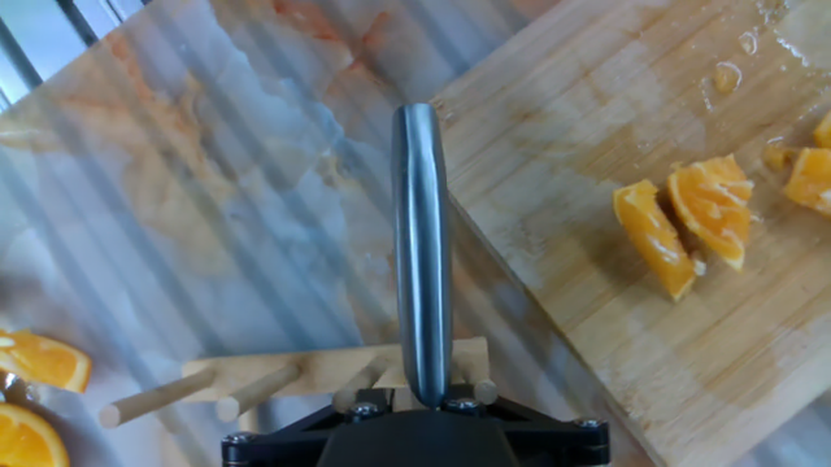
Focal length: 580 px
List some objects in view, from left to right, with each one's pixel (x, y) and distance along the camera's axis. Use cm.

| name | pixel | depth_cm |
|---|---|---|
| orange slice | [26, 439] | 28.9 |
| orange slice | [31, 357] | 28.8 |
| wooden peg rack | [238, 384] | 29.6 |
| wooden cutting board | [594, 97] | 30.2 |
| orange slice | [636, 208] | 27.5 |
| orange slice | [710, 197] | 27.3 |

